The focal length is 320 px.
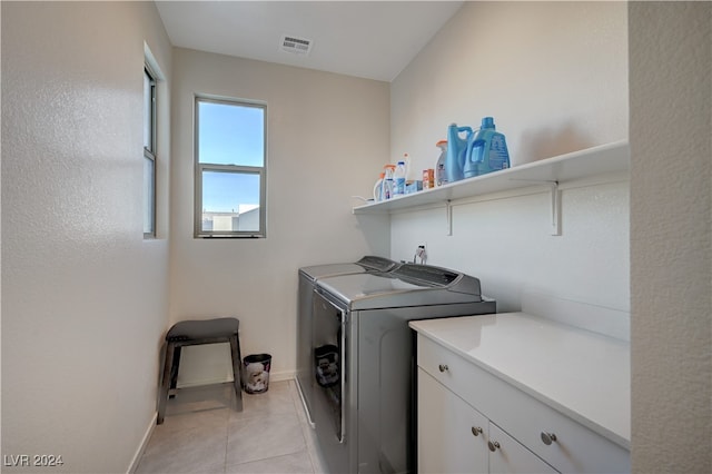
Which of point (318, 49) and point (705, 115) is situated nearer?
point (705, 115)

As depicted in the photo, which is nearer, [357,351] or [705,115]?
[705,115]

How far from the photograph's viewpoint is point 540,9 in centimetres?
154

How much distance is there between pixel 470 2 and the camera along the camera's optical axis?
203 centimetres

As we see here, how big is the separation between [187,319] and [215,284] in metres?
0.34

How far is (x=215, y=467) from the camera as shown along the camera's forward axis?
1.75 metres

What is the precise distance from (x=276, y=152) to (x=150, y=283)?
1451mm

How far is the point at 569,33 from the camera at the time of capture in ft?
4.60

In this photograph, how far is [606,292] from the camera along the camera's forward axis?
1.25 meters

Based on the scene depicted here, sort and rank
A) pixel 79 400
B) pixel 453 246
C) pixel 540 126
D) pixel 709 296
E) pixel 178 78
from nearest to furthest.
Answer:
1. pixel 709 296
2. pixel 79 400
3. pixel 540 126
4. pixel 453 246
5. pixel 178 78

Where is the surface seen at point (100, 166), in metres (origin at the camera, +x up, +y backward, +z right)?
(0.29, -1.30, -1.04)

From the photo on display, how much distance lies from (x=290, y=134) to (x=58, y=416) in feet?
7.91

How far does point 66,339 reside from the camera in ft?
3.43

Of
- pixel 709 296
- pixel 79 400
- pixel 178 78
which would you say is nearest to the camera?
pixel 709 296

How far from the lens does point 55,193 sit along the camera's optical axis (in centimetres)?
100

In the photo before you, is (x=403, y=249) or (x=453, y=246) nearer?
(x=453, y=246)

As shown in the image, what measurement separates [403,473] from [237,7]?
287 centimetres

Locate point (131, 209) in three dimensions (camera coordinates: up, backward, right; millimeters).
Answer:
(141, -1649, -1161)

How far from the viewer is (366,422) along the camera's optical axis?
1433 mm

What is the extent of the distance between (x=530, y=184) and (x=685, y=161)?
1290 mm

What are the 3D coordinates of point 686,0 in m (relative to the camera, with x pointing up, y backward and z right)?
(0.27, -0.37, 0.38)

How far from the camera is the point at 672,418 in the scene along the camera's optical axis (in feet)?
1.24

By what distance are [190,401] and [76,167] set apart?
2.02 meters
